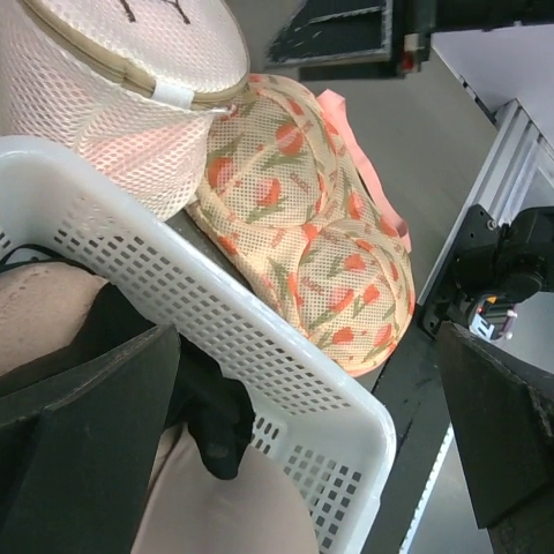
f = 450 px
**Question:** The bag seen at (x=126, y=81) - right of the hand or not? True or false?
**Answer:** False

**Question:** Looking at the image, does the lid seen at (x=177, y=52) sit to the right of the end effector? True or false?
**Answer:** False

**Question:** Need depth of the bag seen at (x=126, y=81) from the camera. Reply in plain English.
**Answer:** Roughly 0.232 meters from the viewpoint.

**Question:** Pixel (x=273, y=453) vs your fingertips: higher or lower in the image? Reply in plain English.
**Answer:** In the image, pixel (x=273, y=453) appears lower than the fingertips.

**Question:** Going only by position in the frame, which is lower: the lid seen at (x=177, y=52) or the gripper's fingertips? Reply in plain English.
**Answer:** In the frame, the gripper's fingertips appear lower than the lid seen at (x=177, y=52).

